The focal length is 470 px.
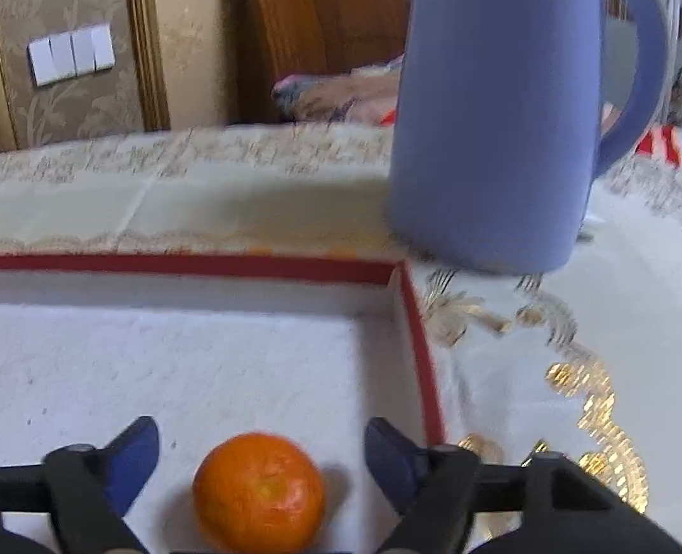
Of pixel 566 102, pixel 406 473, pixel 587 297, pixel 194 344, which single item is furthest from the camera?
pixel 587 297

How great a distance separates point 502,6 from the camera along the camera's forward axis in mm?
224

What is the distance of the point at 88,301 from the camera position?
0.236 m

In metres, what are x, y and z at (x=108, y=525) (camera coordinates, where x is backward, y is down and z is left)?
(-0.058, 0.038, 0.034)

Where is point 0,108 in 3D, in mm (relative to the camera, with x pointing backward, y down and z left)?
(-667, -329, 606)

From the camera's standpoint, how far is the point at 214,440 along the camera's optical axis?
17.6 cm

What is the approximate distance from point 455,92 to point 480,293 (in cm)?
11.9

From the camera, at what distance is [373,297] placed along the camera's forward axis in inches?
9.34

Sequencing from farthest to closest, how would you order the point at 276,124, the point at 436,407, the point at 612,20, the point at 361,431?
the point at 612,20, the point at 276,124, the point at 361,431, the point at 436,407

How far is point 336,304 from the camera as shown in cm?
23.9

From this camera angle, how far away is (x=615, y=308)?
0.269 metres

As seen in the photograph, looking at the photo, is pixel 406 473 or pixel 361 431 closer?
pixel 406 473

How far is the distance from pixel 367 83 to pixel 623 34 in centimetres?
265.0

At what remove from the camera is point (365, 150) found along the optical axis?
46.5 centimetres

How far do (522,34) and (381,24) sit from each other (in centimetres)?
120.6

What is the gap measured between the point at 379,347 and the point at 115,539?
0.178m

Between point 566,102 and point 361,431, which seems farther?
point 566,102

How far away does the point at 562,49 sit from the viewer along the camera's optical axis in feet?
0.757

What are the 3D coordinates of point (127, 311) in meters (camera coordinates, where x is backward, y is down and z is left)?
(-0.237, 0.018, 0.114)

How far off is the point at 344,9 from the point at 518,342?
1195 mm

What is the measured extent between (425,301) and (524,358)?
65mm

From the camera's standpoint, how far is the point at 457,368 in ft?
0.727

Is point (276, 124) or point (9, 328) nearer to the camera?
point (9, 328)
